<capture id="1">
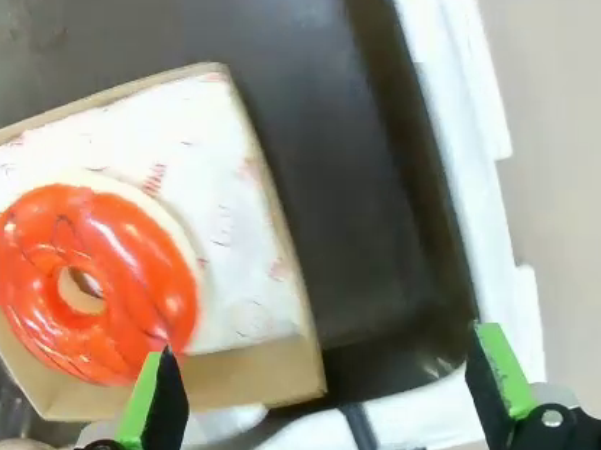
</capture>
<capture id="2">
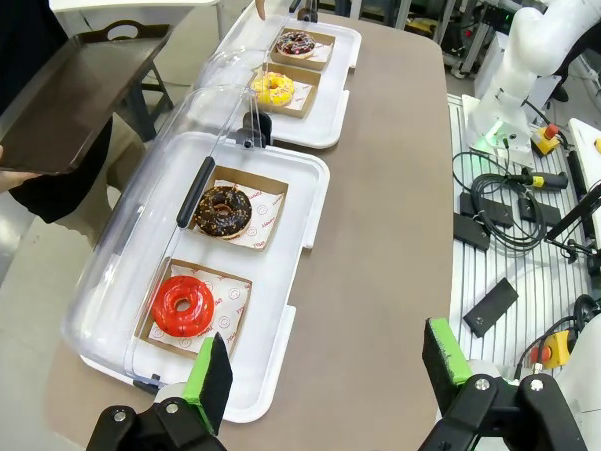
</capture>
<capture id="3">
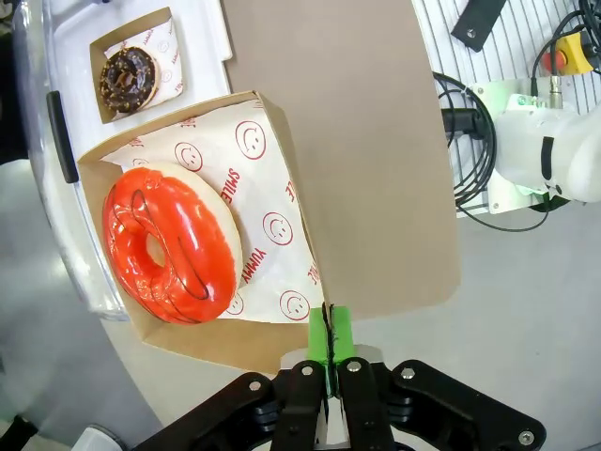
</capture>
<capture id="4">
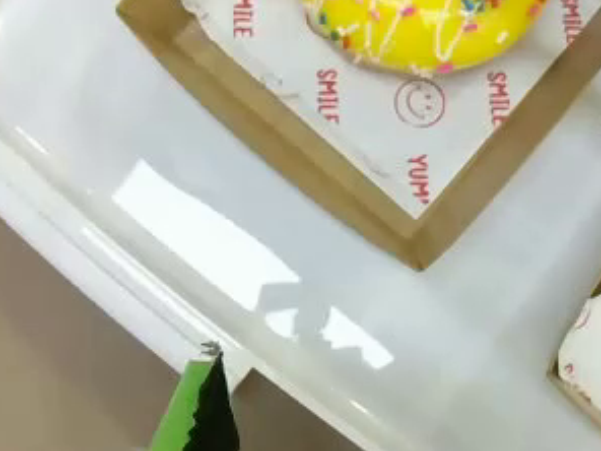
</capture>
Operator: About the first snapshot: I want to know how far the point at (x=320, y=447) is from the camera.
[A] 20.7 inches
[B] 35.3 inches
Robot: [A] 20.7 inches
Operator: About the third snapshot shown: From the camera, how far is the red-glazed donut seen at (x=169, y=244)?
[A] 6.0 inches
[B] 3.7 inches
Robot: [A] 6.0 inches
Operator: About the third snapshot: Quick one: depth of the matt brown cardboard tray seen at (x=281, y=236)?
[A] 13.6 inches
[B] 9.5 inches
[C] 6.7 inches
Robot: [C] 6.7 inches
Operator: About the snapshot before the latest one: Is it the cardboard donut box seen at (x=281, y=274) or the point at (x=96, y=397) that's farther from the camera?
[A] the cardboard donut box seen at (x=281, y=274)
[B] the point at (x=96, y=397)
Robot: [B] the point at (x=96, y=397)
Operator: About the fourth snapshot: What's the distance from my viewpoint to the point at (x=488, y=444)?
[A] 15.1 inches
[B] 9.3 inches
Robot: [B] 9.3 inches
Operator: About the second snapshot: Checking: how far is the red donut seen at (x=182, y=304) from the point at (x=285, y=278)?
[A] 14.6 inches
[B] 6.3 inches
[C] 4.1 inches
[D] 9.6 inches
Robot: [B] 6.3 inches
